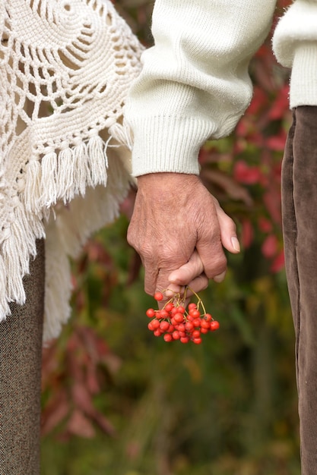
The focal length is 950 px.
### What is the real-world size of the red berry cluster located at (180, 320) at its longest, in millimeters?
Probably 80 millimeters.

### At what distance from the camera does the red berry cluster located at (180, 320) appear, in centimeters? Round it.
It's about 104 centimeters away.

